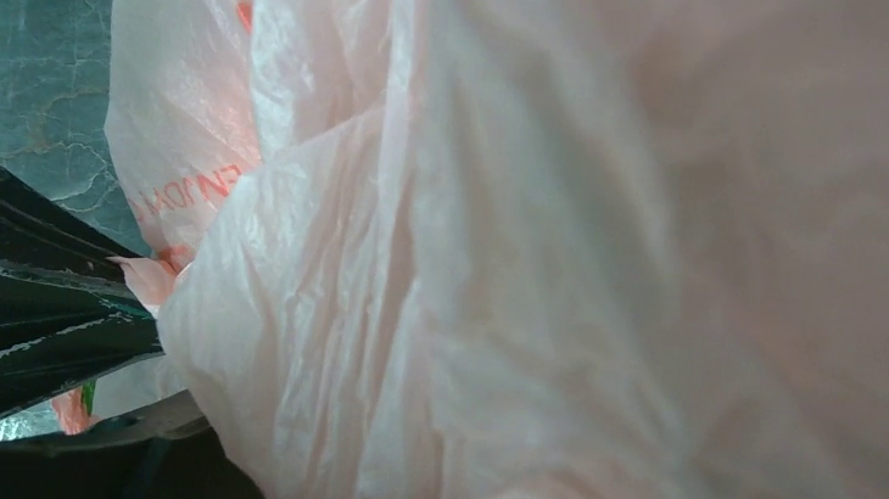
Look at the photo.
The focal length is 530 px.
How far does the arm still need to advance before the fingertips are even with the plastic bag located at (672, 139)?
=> 0.020 m
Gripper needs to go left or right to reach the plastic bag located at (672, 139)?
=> Right
